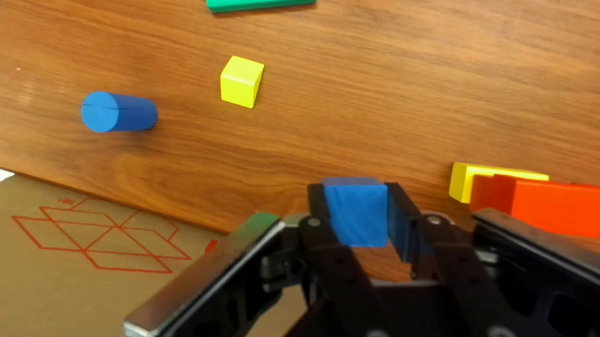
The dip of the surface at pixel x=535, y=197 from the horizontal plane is 1 degree.
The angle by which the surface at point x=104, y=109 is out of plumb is 88 degrees.
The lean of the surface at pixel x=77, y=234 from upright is 14 degrees.
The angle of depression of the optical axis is 82 degrees.
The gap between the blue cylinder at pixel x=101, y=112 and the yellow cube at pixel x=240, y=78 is 5.9 cm.
